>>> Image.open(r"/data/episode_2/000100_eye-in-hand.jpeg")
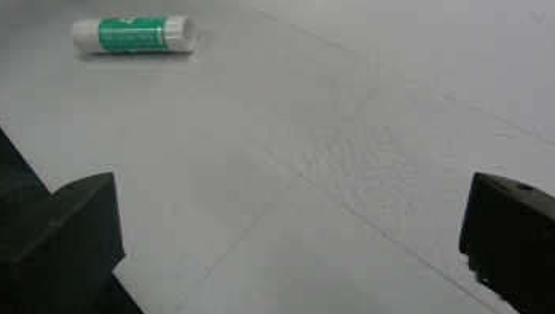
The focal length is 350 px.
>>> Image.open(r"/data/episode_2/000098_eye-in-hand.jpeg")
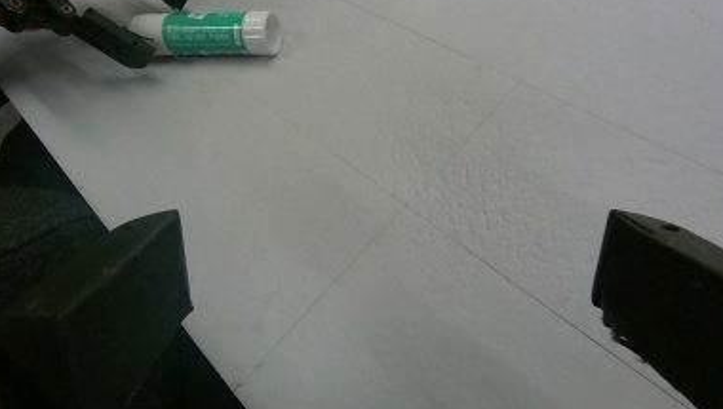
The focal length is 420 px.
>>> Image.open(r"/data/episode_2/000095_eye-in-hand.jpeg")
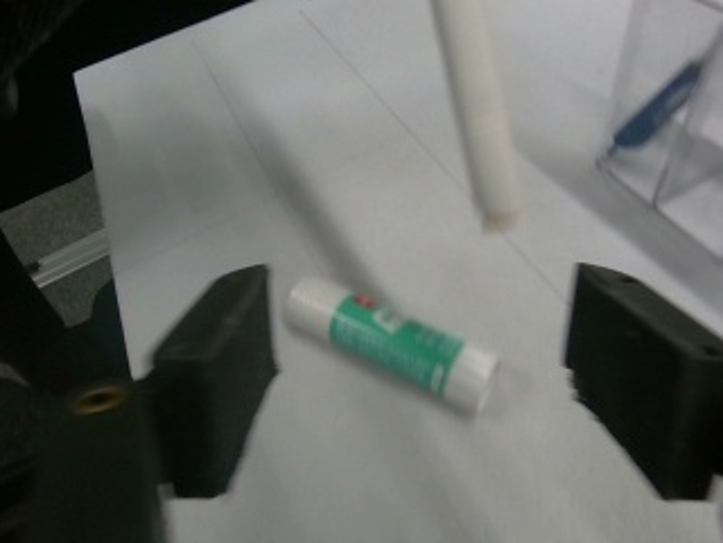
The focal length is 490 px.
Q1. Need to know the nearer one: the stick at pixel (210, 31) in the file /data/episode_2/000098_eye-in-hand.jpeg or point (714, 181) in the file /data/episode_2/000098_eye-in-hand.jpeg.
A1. Of the stick at pixel (210, 31) in the file /data/episode_2/000098_eye-in-hand.jpeg and point (714, 181) in the file /data/episode_2/000098_eye-in-hand.jpeg, the shallower in depth is point (714, 181) in the file /data/episode_2/000098_eye-in-hand.jpeg.

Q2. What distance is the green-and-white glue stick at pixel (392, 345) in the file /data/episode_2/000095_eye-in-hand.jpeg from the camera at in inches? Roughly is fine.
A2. The green-and-white glue stick at pixel (392, 345) in the file /data/episode_2/000095_eye-in-hand.jpeg appears at a camera distance of 8in.

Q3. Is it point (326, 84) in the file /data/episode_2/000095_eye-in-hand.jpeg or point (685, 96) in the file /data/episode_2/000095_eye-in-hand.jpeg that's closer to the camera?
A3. Of point (326, 84) in the file /data/episode_2/000095_eye-in-hand.jpeg and point (685, 96) in the file /data/episode_2/000095_eye-in-hand.jpeg, the one in front from the camera's view is point (685, 96) in the file /data/episode_2/000095_eye-in-hand.jpeg.

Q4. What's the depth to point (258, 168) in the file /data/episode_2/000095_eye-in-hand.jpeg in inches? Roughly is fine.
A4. The image puts point (258, 168) in the file /data/episode_2/000095_eye-in-hand.jpeg at a depth of 13in.

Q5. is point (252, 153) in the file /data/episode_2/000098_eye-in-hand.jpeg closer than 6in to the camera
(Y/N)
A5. N

